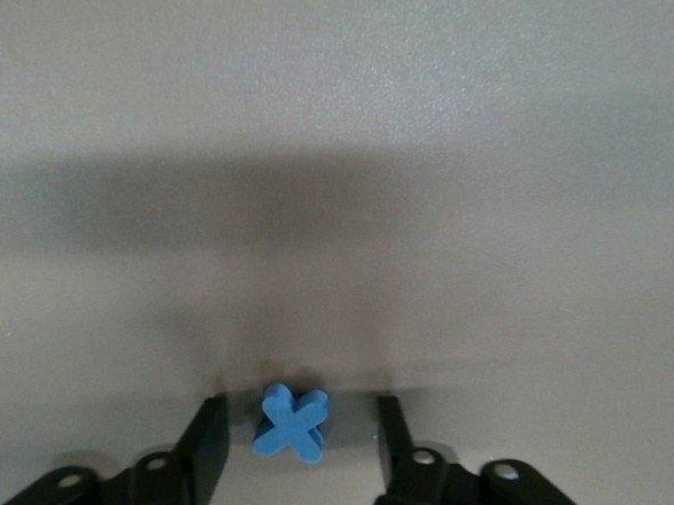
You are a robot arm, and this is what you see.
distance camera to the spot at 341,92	0.130 metres
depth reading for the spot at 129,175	0.133 metres
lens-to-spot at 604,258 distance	0.144 metres
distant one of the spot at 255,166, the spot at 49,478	the spot at 255,166
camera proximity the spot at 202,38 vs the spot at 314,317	the spot at 202,38
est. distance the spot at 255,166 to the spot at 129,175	0.038 metres
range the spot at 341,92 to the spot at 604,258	0.099 metres
